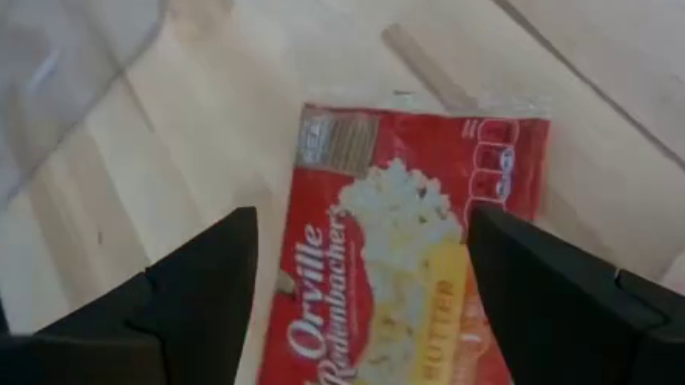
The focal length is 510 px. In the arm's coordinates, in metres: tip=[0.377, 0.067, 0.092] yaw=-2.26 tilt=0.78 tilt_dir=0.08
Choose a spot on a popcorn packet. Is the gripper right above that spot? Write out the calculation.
Popcorn packet: pixel (410, 279)
Going straight down, the gripper lands at: (504, 236)
Offset right in the image ≈ -0.029 m
Offset up in the image ≈ -0.016 m
Image right, in the arm's axes = (cos(yaw), sin(yaw)) = (cos(-2.26), sin(-2.26)) = (-0.636, -0.772)
Image up, in the arm's axes = (-sin(yaw), cos(yaw)) = (0.772, -0.636)
Move = offset right · image right + offset up · image up = -0.029 · (-0.636, -0.772) + (-0.016) · (0.772, -0.636) = (0.006, 0.033) m
Goal = tip + move = (0.377, 0.067) + (0.006, 0.033) = (0.383, 0.100) m
Length of the move = √(0.006² + 0.033²) = 0.034 m
Lined up (within 0.02 m)? 0.034 ≥ 0.02, so no
